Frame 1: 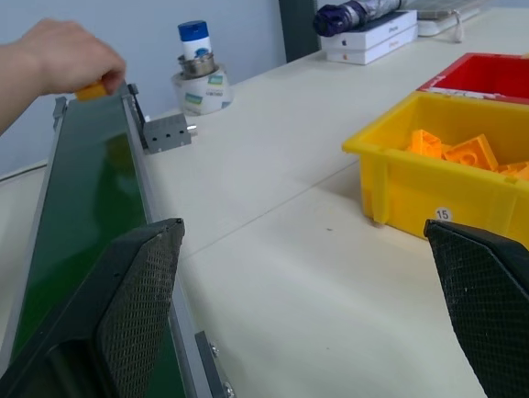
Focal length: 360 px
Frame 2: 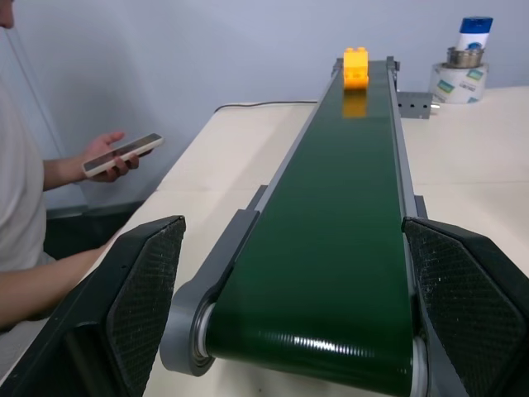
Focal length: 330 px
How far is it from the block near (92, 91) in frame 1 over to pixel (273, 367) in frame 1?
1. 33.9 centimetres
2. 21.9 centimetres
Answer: 1.
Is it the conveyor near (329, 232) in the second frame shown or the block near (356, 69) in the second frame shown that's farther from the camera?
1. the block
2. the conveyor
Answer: 1.
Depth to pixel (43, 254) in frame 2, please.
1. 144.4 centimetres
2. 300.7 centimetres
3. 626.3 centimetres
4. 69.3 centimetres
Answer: 4.
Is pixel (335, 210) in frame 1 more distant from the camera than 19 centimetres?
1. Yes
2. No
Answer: 1.
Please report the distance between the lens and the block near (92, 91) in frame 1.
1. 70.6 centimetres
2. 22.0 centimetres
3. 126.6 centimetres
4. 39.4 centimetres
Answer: 4.
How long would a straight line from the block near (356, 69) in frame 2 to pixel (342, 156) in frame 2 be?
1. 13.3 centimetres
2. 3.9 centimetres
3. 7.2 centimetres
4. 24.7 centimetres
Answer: 4.
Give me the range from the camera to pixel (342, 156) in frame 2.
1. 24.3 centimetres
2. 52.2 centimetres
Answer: 1.
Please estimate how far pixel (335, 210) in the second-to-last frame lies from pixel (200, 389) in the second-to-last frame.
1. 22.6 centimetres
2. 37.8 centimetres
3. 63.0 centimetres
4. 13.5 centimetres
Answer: 1.
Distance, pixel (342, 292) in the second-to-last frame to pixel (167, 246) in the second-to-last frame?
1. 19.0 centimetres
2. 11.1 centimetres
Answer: 1.
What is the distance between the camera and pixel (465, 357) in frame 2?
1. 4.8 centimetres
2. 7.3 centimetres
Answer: 2.
